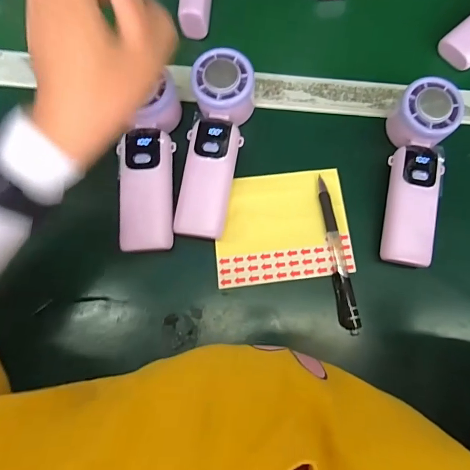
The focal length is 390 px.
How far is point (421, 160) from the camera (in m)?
0.33
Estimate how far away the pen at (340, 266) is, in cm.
34.7
